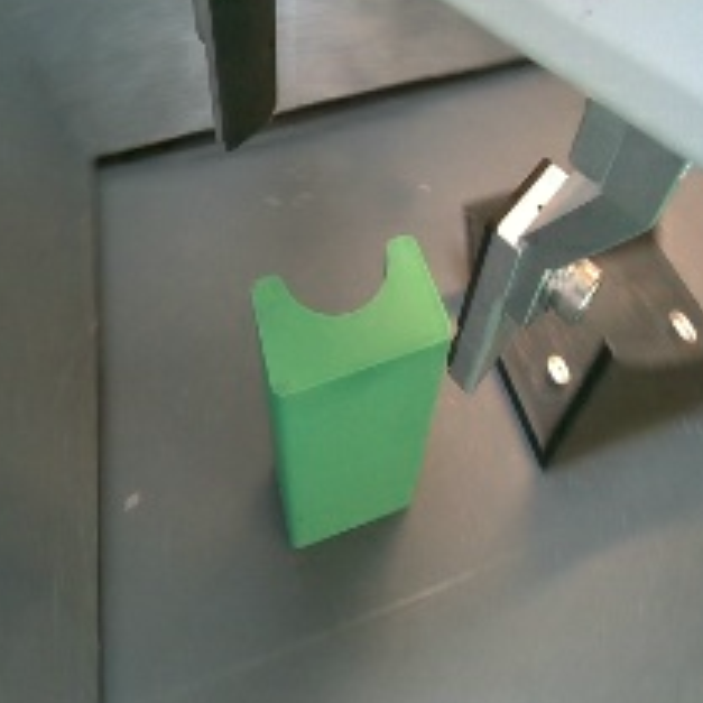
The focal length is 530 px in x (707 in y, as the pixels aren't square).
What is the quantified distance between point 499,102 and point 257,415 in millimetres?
253

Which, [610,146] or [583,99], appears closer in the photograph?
[610,146]

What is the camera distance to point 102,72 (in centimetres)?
32.3

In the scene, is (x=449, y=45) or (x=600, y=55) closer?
(x=600, y=55)

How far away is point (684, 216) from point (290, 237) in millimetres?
248

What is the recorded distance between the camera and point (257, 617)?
0.225 metres

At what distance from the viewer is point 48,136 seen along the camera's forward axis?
0.302 m

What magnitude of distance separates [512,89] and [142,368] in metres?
0.301

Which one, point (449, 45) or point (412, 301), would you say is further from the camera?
point (449, 45)

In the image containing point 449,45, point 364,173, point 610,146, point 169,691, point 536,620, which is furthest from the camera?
point 449,45

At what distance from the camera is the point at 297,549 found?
0.784 feet

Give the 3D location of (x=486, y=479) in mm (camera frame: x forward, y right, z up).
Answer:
(259, 64, -46)

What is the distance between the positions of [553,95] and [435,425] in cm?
23.4

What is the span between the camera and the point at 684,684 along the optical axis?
0.741ft

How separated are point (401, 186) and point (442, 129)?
0.055 m

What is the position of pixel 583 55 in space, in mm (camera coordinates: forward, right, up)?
(66, 29, 28)

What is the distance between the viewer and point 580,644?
0.753 ft

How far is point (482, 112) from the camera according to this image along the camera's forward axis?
380mm

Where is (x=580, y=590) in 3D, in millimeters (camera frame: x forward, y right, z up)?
(239, 100, -78)

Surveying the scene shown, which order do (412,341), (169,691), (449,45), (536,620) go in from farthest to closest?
(449,45) → (536,620) → (169,691) → (412,341)

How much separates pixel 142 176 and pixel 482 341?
11.17 inches

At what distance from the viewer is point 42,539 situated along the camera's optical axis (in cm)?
20.6

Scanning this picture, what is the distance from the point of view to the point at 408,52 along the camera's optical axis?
0.372 meters
